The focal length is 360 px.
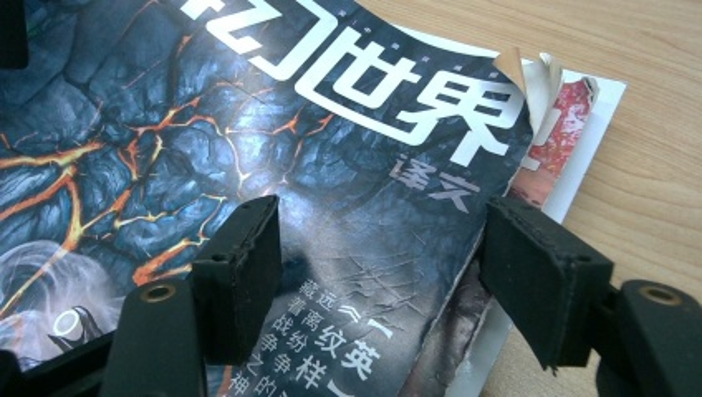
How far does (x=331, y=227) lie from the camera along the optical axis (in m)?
0.11

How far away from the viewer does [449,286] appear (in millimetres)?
99

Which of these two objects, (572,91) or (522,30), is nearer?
(572,91)

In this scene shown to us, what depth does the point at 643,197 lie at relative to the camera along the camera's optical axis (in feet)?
0.46

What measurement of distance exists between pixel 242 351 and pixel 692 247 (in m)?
0.15

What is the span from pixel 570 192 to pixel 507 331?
0.06m

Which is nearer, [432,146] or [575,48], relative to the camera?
[432,146]

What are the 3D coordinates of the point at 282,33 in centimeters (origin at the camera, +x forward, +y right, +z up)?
(16.7, -3.2, 7.7)

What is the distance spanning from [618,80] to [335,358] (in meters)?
0.18

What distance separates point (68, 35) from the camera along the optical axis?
162 mm

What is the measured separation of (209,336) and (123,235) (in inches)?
3.19

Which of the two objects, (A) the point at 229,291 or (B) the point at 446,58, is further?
(B) the point at 446,58

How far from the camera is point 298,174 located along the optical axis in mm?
128

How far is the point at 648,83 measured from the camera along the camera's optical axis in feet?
0.56

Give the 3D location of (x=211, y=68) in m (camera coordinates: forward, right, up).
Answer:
(0.157, -0.061, 0.057)

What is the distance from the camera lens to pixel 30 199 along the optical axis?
0.431ft

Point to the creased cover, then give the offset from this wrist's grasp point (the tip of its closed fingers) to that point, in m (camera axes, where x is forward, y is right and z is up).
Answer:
[249,124], offset (0.031, -0.049, 0.036)

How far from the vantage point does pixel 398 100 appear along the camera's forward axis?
144mm
